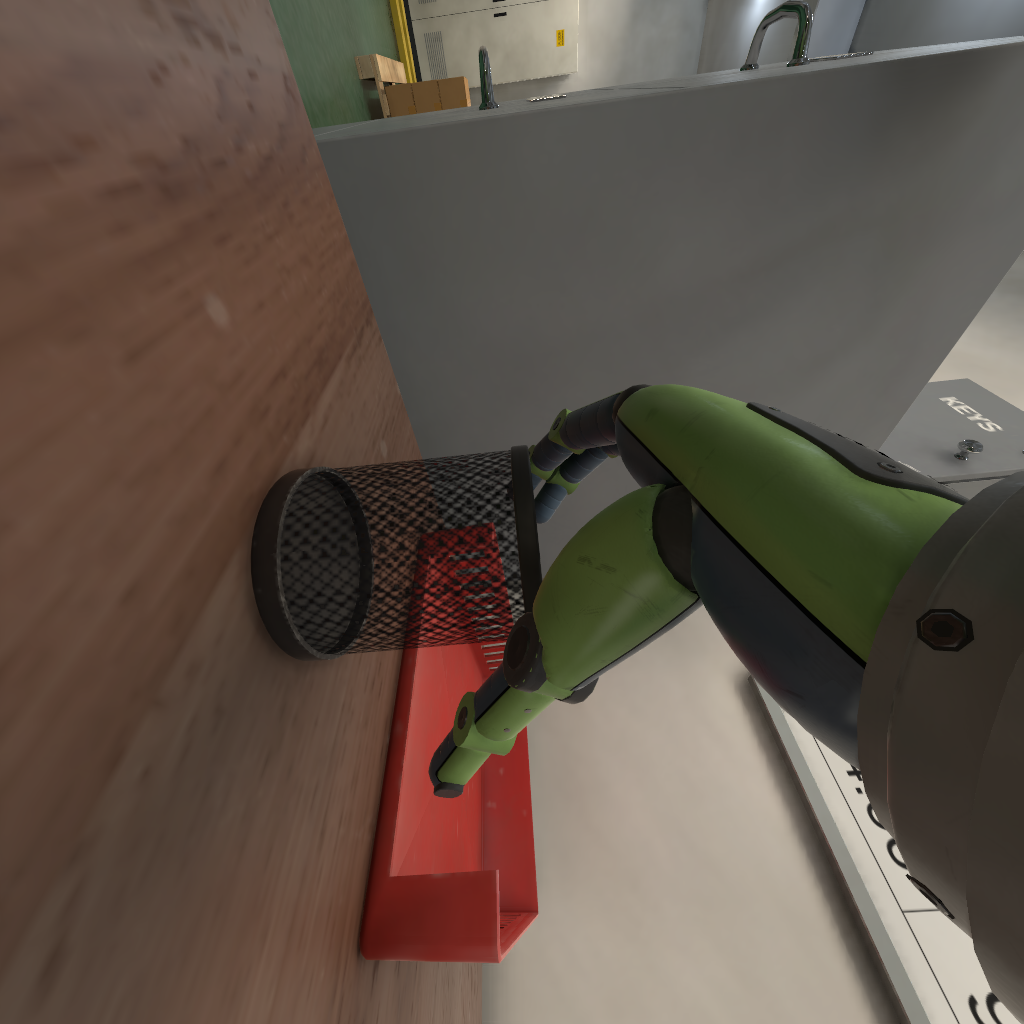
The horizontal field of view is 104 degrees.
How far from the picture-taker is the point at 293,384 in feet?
0.562

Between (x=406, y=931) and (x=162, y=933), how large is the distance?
0.126 metres

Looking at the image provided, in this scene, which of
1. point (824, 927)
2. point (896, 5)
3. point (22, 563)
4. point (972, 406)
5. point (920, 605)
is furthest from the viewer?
point (896, 5)

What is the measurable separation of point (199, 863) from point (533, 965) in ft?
1.701

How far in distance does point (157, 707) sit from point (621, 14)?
7.596 meters

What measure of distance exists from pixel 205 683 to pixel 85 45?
0.163m

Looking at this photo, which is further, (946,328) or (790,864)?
(790,864)

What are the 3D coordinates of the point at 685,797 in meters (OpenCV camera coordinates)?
(0.223, 0.367, 0.510)

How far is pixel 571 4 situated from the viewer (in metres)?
4.259

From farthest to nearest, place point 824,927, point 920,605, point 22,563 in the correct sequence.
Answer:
point 824,927, point 22,563, point 920,605

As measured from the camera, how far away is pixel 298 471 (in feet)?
0.519

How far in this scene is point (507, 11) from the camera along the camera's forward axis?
427.4cm

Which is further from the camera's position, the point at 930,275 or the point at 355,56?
the point at 355,56

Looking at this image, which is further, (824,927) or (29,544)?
(824,927)

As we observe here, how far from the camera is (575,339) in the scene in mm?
421

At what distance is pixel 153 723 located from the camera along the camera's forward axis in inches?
3.79

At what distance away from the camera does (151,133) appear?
0.368ft

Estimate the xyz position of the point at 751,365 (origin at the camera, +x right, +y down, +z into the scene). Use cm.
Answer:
(27.2, -16.7, 45.1)

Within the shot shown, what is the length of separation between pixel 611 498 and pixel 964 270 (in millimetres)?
420

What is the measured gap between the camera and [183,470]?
0.367 ft

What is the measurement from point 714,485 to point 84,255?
146 mm

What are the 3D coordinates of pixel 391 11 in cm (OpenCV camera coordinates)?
(-110.9, -460.5, 364.7)

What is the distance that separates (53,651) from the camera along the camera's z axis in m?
0.078
